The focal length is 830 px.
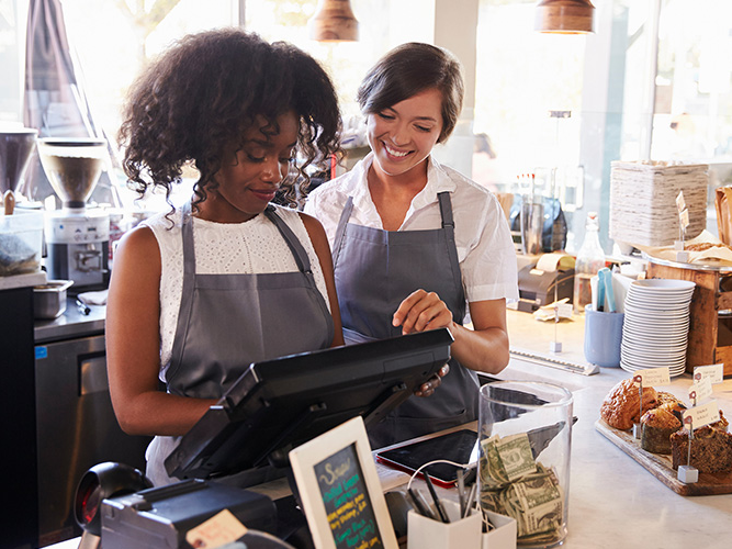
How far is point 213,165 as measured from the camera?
1.59 metres

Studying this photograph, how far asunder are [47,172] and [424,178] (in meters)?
2.10

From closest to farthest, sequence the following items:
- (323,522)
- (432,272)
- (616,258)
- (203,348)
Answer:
(323,522), (203,348), (432,272), (616,258)

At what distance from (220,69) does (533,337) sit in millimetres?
1905

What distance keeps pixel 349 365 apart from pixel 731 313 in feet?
7.06

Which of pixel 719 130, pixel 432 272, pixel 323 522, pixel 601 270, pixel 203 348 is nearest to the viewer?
pixel 323 522

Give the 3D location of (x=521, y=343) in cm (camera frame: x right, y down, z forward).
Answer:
(57, 25, 305)

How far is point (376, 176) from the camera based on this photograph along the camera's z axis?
2.21 meters

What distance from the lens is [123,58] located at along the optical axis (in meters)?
4.40

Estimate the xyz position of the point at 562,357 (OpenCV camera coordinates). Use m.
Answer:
(0.68, 0.29, 2.85)

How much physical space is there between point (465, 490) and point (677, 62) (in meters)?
4.74

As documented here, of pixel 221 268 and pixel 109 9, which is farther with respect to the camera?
pixel 109 9

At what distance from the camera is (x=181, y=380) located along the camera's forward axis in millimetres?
1631

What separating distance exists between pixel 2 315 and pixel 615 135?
10.9ft

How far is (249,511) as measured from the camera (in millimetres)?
1039

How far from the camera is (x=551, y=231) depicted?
3.65 metres

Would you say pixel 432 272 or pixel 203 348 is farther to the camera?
pixel 432 272

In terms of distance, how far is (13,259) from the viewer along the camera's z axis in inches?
119

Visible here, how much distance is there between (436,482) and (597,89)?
435 cm

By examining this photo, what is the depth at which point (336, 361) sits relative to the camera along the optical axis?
109cm

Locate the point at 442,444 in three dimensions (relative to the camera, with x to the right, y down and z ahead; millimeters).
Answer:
(170, 374, 1824)

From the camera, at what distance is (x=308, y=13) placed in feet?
18.0

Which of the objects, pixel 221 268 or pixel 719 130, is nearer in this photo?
pixel 221 268
